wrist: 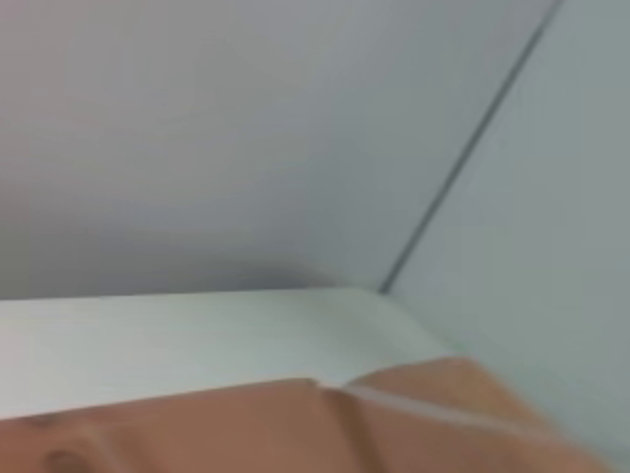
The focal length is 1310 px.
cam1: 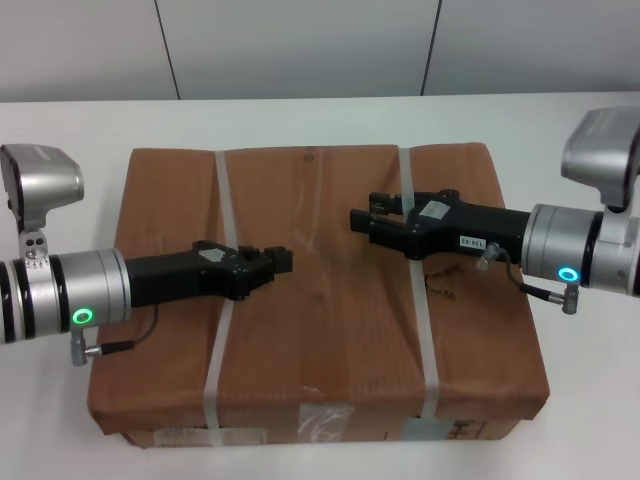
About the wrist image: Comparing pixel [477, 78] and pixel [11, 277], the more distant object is pixel [477, 78].
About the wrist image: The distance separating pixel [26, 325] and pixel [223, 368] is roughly 105 mm.
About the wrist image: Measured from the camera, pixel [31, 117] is 663 mm away.
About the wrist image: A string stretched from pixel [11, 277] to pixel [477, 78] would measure 317 mm.
